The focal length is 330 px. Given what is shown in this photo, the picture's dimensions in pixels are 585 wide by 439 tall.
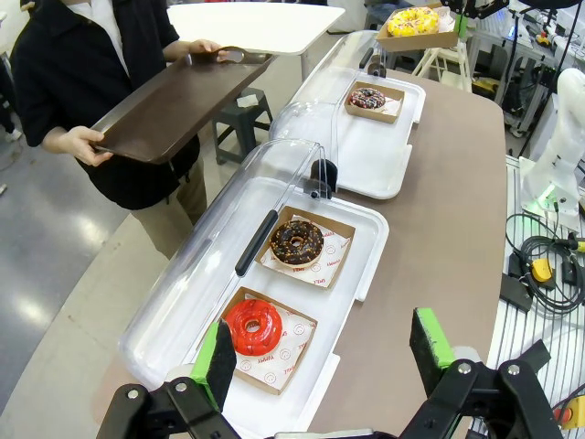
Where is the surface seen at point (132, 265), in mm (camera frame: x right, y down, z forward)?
(-829, 211, 1653)

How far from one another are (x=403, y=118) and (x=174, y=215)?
2.331 ft

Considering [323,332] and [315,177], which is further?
[315,177]

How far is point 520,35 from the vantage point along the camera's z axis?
1908mm

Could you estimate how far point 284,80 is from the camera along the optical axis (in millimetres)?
2574

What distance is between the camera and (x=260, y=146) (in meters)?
0.77

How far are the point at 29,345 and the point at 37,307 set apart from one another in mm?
228

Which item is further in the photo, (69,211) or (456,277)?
(69,211)

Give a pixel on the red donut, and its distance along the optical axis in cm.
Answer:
(253,326), 51.6 cm

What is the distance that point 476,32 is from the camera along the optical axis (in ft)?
6.24

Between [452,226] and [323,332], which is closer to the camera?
[323,332]

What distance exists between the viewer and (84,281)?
1.59m

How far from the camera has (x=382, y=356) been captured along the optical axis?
499 mm

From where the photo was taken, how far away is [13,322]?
4.575ft

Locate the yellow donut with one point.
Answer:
(411, 19)

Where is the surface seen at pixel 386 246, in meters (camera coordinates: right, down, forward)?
(0.196, 0.039, 0.629)

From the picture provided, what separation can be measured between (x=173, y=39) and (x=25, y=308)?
171.0 centimetres

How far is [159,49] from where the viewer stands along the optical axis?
62.6 centimetres

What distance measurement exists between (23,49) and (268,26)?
3.812 ft
